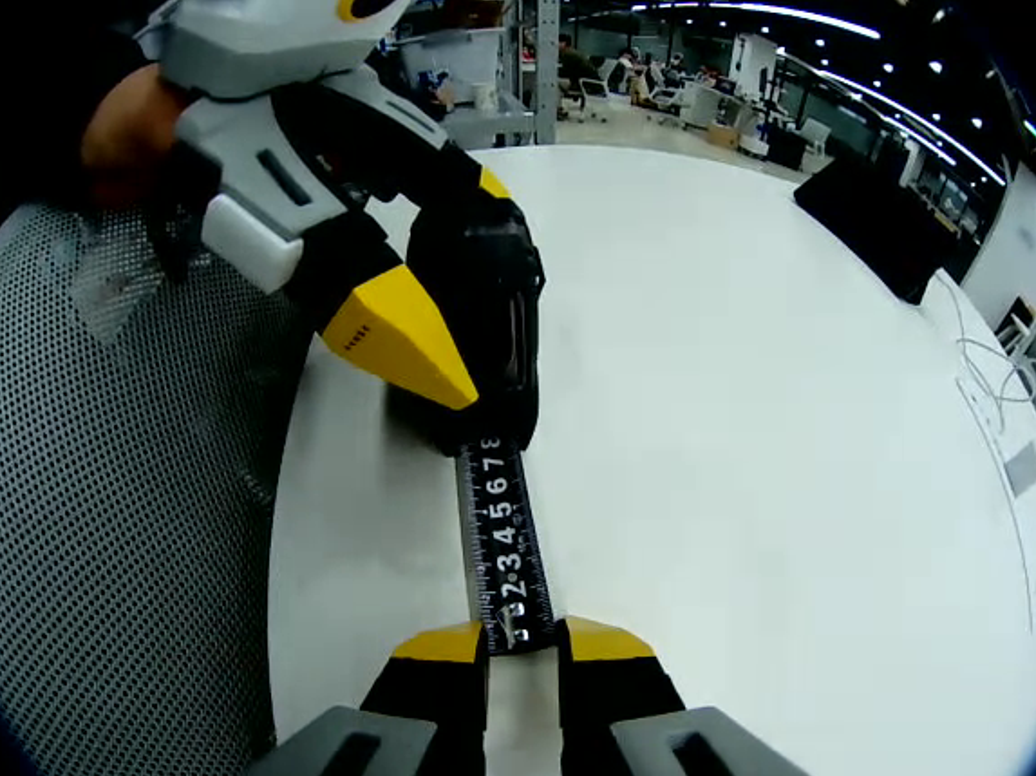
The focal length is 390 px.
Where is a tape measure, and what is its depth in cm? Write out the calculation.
Pixel: (503, 554)
Endpoints: (465, 553), (536, 538)
Span in pixels = √((536 - 465)² + (553 - 538)²) = 73 px
Actual span ≈ 2.5 cm
Distance from the camera = focal length · actual span / span in pixels = 390 · 2.5 / 73 = 13.4 cm
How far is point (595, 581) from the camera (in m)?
0.132
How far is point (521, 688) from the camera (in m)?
0.113
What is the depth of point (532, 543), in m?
0.130
